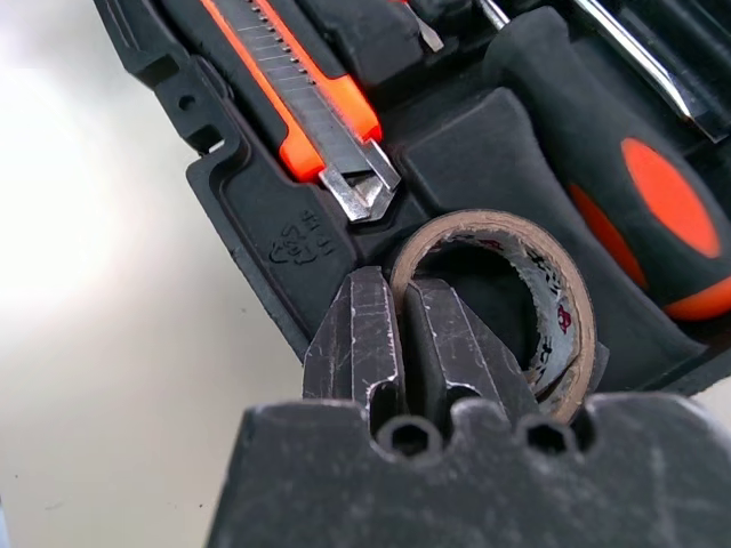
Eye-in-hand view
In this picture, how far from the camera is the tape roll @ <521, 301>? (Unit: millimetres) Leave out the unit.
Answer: 109
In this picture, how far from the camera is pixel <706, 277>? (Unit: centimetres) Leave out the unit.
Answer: 10.4
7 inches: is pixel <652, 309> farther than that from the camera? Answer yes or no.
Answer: no
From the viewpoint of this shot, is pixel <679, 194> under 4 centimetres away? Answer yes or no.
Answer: no
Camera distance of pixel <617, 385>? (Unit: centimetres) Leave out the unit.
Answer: 10.1
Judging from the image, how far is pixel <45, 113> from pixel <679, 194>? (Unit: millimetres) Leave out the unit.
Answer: 202
